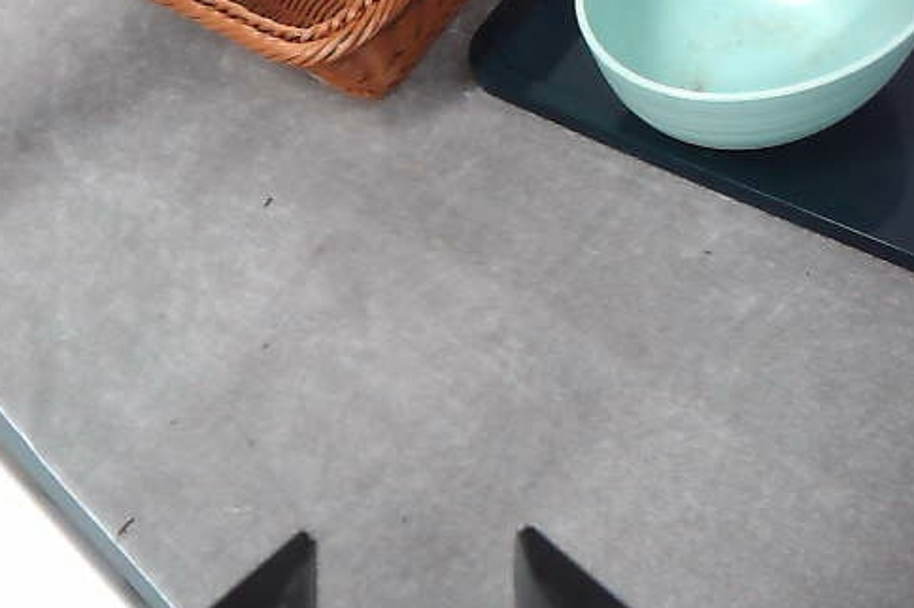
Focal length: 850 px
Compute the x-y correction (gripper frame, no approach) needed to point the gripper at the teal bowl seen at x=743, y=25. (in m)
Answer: right by 0.133 m, up by 0.071 m
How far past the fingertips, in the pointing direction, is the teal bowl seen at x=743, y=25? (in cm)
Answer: 26.6 cm
